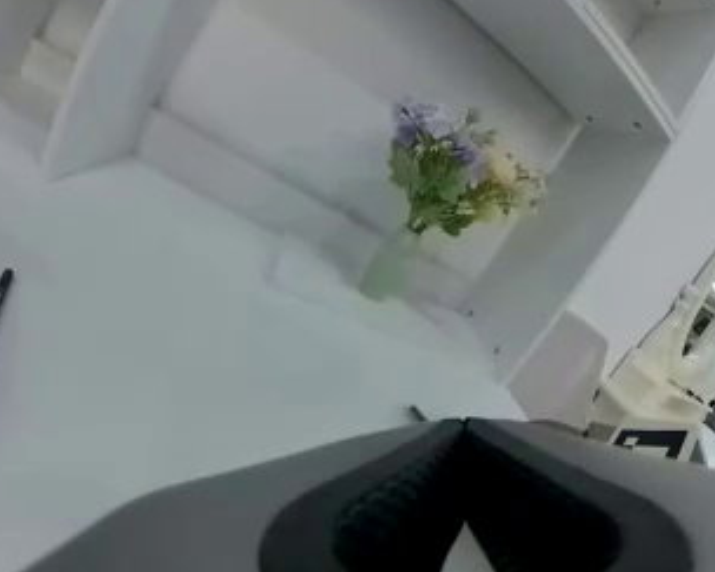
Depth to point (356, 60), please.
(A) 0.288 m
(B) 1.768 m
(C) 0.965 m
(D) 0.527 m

D

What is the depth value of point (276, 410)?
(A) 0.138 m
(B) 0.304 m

B

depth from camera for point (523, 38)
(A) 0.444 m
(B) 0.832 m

A

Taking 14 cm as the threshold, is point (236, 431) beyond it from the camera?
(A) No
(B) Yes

B

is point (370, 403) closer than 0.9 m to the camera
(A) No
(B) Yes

B

